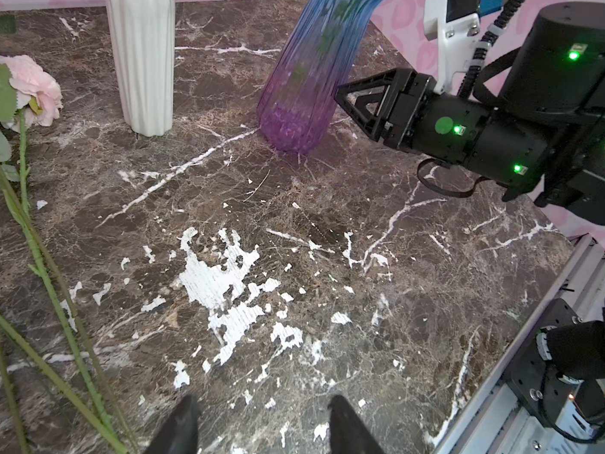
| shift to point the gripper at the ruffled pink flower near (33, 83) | Left 242 mm and up 94 mm. |
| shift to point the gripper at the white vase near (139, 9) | Left 103 mm and up 144 mm. |
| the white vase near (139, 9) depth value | 241 mm. |
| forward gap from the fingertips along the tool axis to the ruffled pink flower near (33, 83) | 282 mm. |
